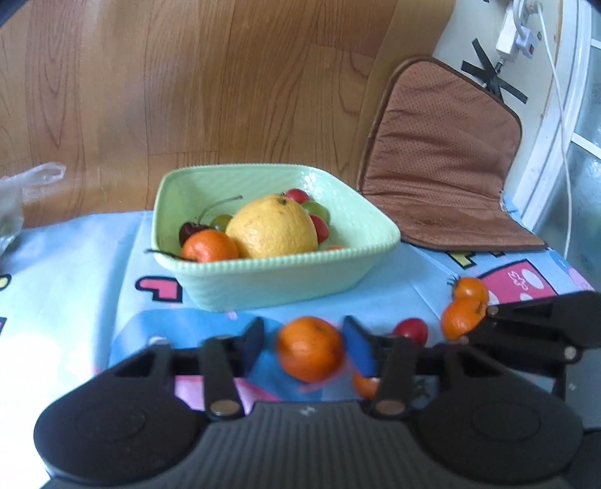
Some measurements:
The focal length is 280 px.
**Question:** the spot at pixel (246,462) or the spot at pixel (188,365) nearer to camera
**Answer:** the spot at pixel (246,462)

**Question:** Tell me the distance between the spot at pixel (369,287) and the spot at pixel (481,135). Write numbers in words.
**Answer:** thirty-seven centimetres

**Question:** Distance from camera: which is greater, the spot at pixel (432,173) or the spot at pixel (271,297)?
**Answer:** the spot at pixel (432,173)

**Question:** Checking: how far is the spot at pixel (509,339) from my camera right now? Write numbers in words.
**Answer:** ten centimetres

